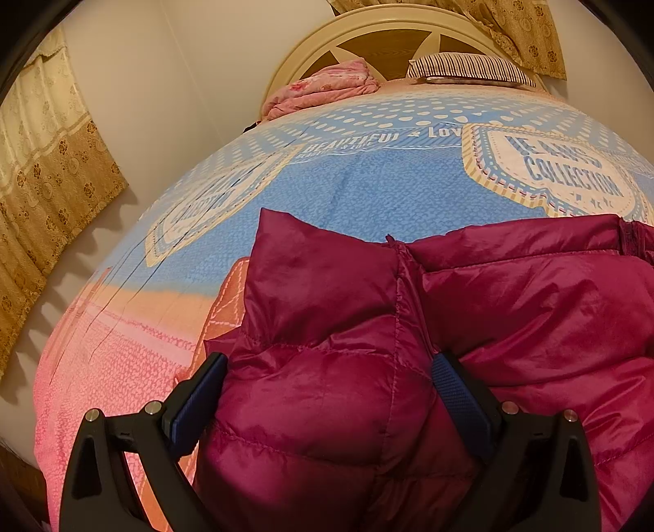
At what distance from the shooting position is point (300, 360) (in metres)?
0.09

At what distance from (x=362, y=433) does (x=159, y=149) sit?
6.211 ft

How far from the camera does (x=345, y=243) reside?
4.09 inches

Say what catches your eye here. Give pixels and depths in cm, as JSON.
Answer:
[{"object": "bed", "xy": [368, 184], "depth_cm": 24.9}]

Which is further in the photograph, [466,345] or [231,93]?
[231,93]

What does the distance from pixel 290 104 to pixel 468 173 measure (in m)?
1.07

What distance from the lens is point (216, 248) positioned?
10.17 inches

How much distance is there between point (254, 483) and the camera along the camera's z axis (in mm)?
62

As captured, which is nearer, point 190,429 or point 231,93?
point 190,429

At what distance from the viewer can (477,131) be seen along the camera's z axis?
29.5 cm

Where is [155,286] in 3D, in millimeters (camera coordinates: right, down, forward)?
(-214, 6, 256)

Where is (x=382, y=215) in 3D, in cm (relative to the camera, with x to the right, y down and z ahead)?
(4.5, -5.6, 20.6)

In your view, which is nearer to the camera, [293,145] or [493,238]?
[493,238]

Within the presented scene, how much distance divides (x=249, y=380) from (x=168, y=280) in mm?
231

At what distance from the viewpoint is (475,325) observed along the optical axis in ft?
0.31

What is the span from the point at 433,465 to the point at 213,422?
3.32 inches

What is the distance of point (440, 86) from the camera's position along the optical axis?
0.75 meters

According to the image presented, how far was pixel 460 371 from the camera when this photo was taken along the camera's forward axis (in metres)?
0.08
